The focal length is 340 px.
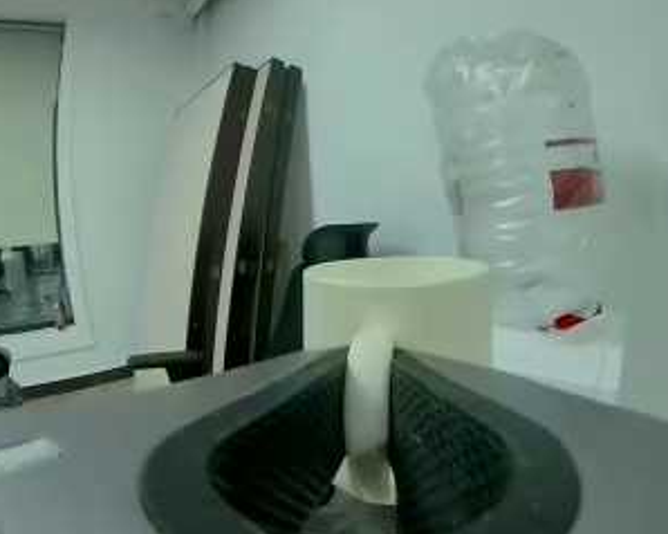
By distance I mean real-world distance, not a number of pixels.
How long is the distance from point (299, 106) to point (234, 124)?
0.963 feet

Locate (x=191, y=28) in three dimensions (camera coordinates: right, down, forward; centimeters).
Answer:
(-109.9, -166.2, 201.0)

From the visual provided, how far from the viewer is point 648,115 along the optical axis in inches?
18.89

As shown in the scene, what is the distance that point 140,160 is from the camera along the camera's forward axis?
2.00 metres

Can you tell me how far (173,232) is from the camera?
143.7 centimetres

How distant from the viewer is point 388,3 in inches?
36.14

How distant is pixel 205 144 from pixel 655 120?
4.822ft

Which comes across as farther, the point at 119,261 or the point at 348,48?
the point at 119,261

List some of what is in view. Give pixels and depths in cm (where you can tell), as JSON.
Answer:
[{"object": "water bottle", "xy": [518, 173]}, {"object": "cup", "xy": [395, 306], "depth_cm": 11.9}]

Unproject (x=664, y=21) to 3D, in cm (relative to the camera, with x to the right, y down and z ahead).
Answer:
(69.2, -48.3, 38.4)

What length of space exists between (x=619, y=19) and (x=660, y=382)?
84.0 cm

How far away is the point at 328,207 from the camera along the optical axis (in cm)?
128.8

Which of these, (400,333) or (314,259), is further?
(314,259)

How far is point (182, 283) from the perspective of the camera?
128.3 centimetres

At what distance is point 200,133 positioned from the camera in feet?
4.47

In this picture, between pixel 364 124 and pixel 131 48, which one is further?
pixel 131 48

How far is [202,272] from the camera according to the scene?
1.24 meters
